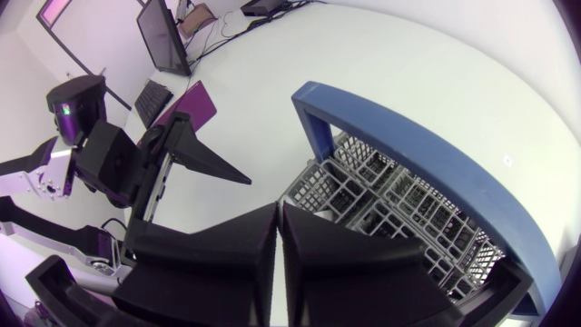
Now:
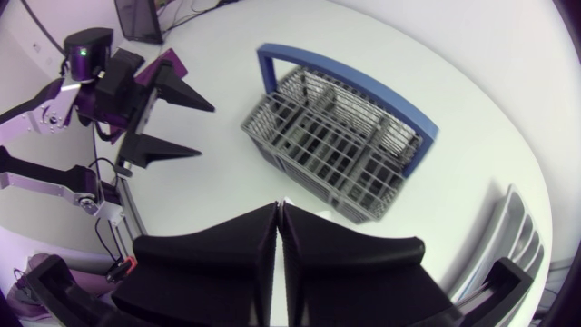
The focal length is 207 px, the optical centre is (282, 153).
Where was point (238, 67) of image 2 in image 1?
[276, 105]
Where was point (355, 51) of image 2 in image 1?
[421, 75]
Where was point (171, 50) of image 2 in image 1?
[199, 83]
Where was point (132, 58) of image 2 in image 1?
[159, 92]
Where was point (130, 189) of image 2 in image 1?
hidden
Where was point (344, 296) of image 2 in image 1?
on the gripper
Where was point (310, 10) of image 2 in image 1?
[355, 25]
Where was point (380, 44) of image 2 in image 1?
[447, 62]
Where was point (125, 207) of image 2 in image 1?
hidden
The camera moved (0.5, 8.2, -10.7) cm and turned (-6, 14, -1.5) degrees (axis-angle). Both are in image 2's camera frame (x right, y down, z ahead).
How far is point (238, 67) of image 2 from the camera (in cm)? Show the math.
In image 1: (276, 105)
Lens distortion: too large to triangulate
Depth by eye: about 50.5 cm
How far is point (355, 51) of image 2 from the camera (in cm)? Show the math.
In image 1: (421, 75)
Lens distortion: too large to triangulate
Depth by eye: about 46.5 cm
